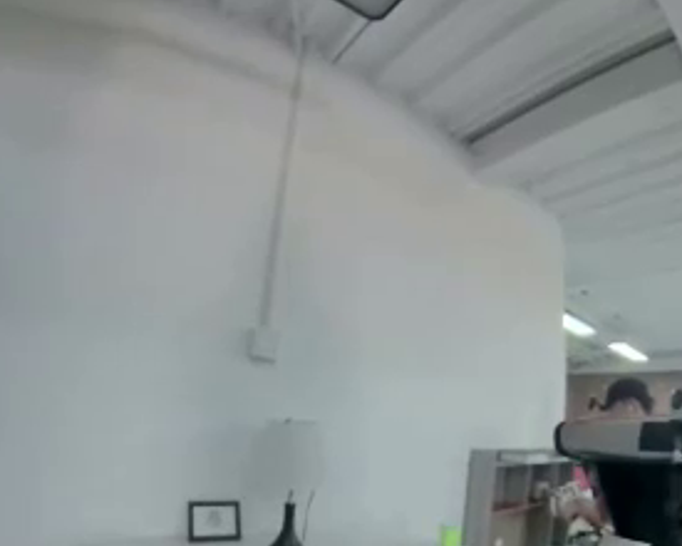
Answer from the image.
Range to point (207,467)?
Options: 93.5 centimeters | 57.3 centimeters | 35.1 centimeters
93.5 centimeters
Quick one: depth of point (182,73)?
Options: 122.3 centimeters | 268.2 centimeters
122.3 centimeters
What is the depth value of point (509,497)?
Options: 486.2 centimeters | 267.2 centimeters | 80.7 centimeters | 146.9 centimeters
146.9 centimeters
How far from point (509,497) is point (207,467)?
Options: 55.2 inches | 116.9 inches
55.2 inches
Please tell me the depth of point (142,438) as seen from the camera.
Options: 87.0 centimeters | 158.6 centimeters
87.0 centimeters
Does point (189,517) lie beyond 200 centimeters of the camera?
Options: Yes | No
No
